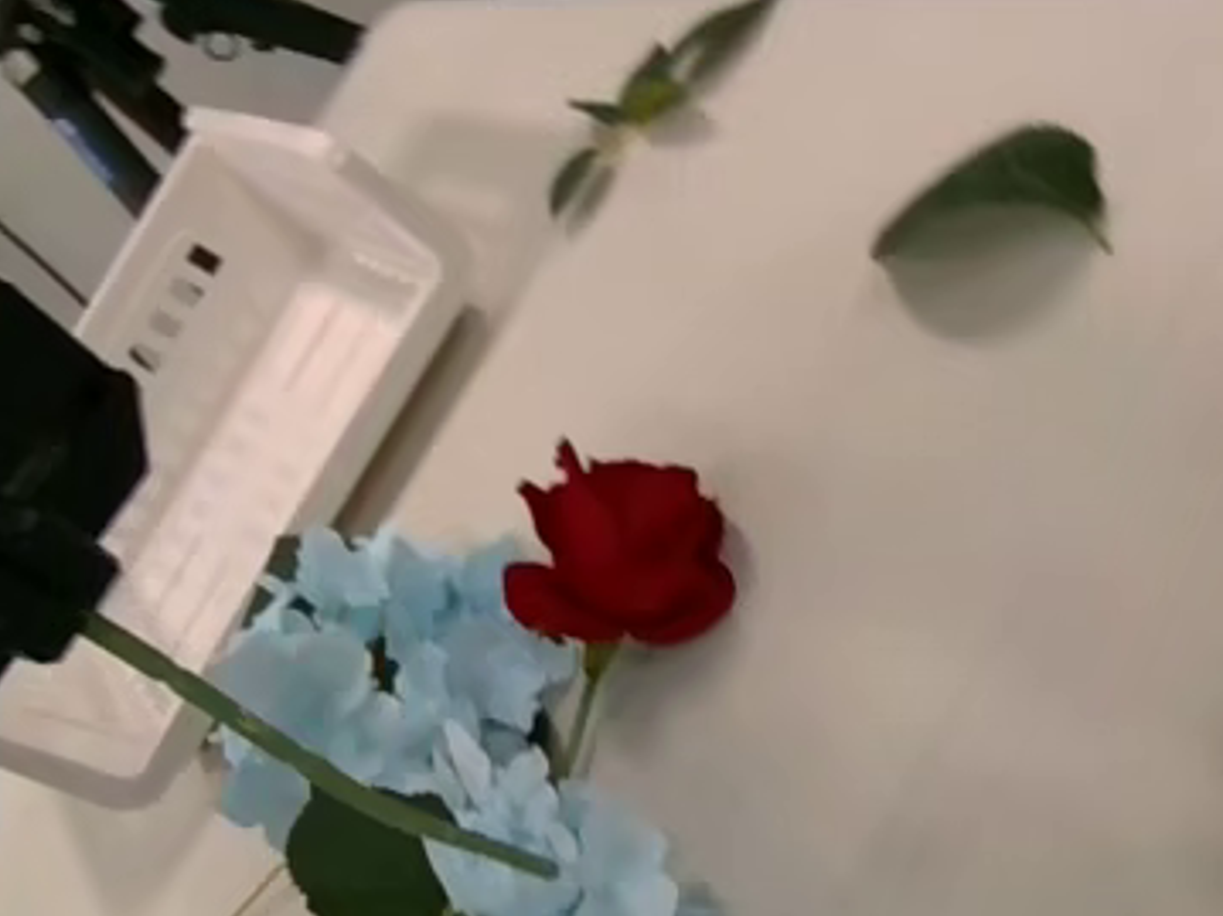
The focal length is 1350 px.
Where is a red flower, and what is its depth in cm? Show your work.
Position in the image: (625, 546)
Edge pixels: (541, 535), (731, 573)
Size in the image = sqrt((731 - 541)^2 + (573 - 535)^2) = 194 px
True size ≈ 7.4 cm
Depth = focal length * true size / size in the image = 1350 * 7.4 / 194 = 51.5 cm
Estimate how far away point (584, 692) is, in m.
0.545
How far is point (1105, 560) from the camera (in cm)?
41.5
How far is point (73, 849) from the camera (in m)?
0.825
